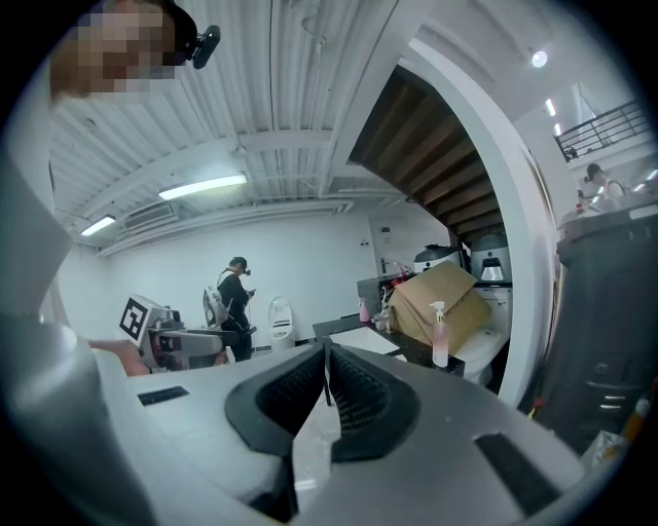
Input: Going by depth from the camera, is the pink spray bottle at pixel (x=439, y=334) the nearer one relative to the surface at (x=306, y=199)? (Y/N)
Output: Y
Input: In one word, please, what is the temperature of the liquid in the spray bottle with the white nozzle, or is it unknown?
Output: Unknown
Input: What is the distance between the surface at (x=336, y=189) and the pink spray bottle at pixel (x=439, y=334), measured point to point, in metres? No need to be exact. Use a full sentence.
Output: The Euclidean distance from the surface at (x=336, y=189) to the pink spray bottle at pixel (x=439, y=334) measures 2.7 m.
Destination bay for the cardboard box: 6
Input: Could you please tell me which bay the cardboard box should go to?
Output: Bay 6
Input: How far is the surface at (x=193, y=228) from where the picture was taken, in metres? No need to be exact. Use a full sentence.
Output: Looking through the camera, the surface at (x=193, y=228) is about 2.4 m away.
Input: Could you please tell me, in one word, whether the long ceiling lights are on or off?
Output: On
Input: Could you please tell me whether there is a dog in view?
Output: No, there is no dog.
